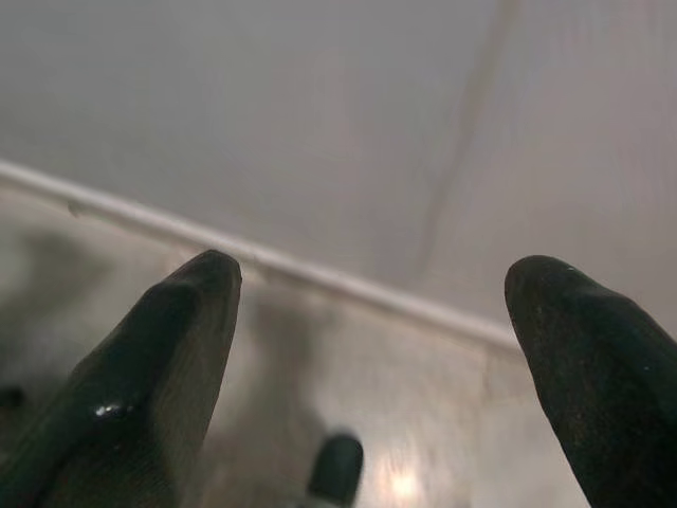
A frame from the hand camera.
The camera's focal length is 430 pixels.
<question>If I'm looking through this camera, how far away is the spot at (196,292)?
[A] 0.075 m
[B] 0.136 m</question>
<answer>A</answer>
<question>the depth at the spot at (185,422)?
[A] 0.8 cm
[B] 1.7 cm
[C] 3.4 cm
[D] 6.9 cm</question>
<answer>D</answer>
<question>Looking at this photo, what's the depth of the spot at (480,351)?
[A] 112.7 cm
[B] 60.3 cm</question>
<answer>B</answer>
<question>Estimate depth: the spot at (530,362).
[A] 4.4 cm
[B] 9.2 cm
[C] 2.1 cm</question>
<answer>B</answer>
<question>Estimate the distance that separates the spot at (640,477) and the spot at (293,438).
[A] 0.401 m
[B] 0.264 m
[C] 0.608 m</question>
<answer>C</answer>
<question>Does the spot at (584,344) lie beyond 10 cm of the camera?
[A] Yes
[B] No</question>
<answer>B</answer>
